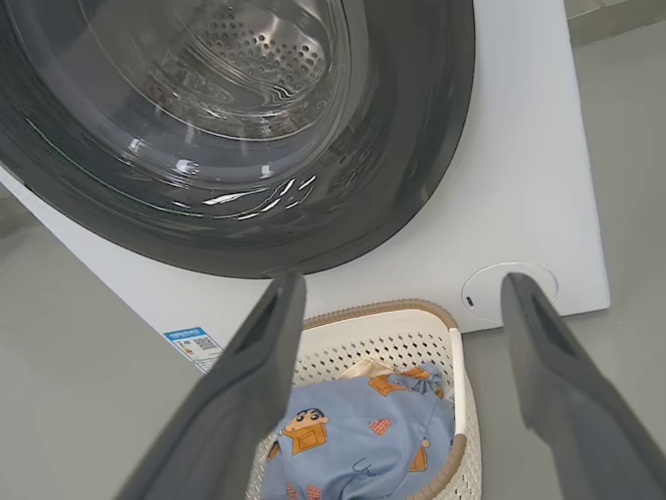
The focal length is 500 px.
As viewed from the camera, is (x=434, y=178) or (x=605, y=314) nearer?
(x=434, y=178)

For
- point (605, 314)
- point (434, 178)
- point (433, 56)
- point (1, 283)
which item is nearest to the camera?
point (433, 56)

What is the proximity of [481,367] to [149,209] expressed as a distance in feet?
1.326

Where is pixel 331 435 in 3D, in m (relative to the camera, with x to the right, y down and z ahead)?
(0.001, 0.184, 0.516)

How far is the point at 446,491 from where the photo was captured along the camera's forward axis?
38.1cm

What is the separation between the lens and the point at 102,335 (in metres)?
1.011

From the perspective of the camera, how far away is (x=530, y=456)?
0.492 m

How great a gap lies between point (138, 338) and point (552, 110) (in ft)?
2.698

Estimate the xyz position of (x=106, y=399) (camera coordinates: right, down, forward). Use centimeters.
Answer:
(-36.4, 24.2, 86.9)

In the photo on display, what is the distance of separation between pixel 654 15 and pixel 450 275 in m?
0.813

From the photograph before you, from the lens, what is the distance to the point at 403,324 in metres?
0.545

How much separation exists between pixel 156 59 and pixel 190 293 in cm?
27.7

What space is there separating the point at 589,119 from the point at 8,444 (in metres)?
1.134

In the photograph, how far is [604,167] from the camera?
70.7cm

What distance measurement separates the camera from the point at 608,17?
3.031ft

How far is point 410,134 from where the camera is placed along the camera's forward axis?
14.82 inches

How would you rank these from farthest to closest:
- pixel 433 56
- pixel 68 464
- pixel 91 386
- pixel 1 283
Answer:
1. pixel 1 283
2. pixel 91 386
3. pixel 68 464
4. pixel 433 56

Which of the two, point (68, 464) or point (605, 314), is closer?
point (605, 314)

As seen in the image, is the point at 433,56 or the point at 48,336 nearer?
the point at 433,56

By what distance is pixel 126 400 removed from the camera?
0.844 m

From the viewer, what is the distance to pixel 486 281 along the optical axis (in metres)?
0.535

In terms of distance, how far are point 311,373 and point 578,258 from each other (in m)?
0.334

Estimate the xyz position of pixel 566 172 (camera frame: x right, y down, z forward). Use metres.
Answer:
(0.209, -0.069, 0.421)
